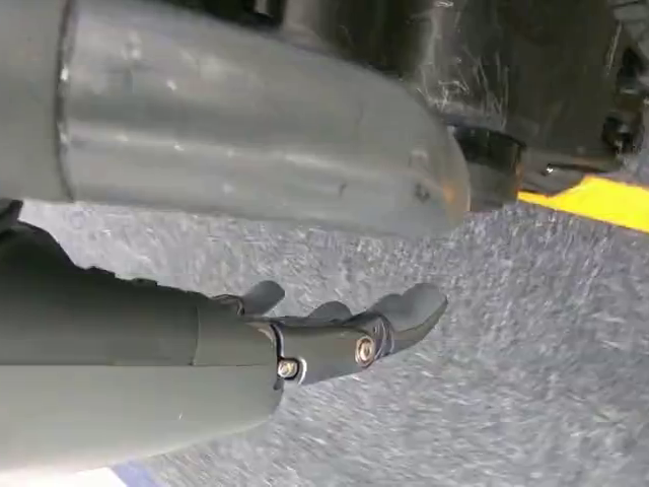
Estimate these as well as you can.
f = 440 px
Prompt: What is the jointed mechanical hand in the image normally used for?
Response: It is normally used for grasping and manipulating objects.

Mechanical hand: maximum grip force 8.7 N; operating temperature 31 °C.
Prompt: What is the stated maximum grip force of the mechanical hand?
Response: 8.7 N

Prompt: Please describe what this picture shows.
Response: The picture shows a dark robotic hand with jointed fingers beside a rounded grey cylindrical part, above a speckled grey floor with a dark, scuffed surface and a bright yellow area nearby.

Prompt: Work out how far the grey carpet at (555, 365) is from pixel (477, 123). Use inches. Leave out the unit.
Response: 24.6

